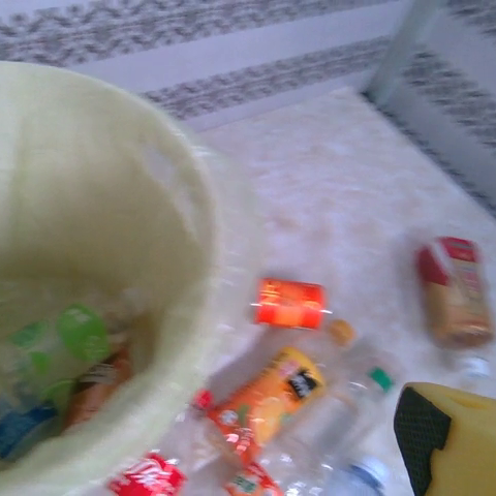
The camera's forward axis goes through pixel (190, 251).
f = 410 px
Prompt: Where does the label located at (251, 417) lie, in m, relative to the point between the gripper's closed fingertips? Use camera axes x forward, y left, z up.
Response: [0.302, -0.059, -0.128]

